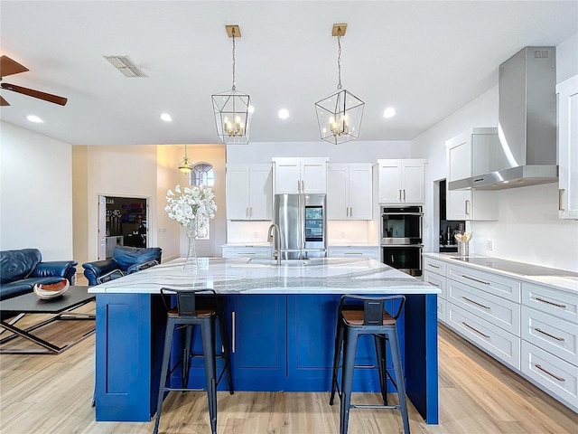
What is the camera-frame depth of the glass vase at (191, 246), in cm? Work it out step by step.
Edge pixels: (193, 230), (191, 266)
True span across the line of sight ≈ 33.0 cm
Apparent span = √((193 - 191)² + (266 - 230)²) = 36 px
Focal length ≈ 290 px
Depth = focal length · true span / apparent span = 290 · 33.0 / 36 = 265.8 cm
